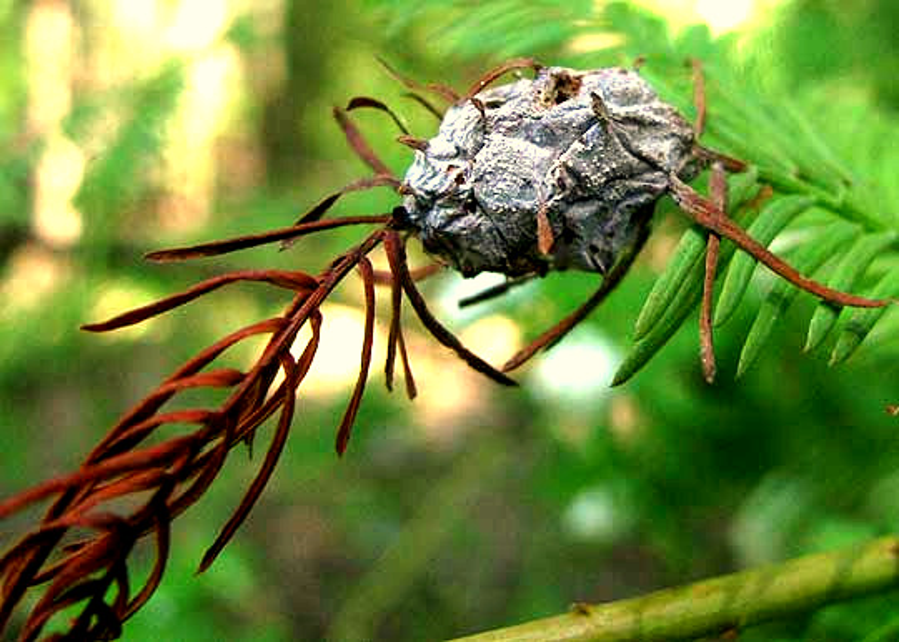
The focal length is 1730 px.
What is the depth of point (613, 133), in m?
0.110
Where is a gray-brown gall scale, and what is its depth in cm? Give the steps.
Location: (546, 173)
Opposite edges: (407, 220), (690, 127)
Apparent span = √((690 - 407)² + (220 - 127)²) = 298 px
Real span ≈ 1.9 cm
Depth = focal length · real span / apparent span = 1730 · 1.9 / 298 = 11.0 cm
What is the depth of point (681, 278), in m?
0.114
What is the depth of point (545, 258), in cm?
11.1
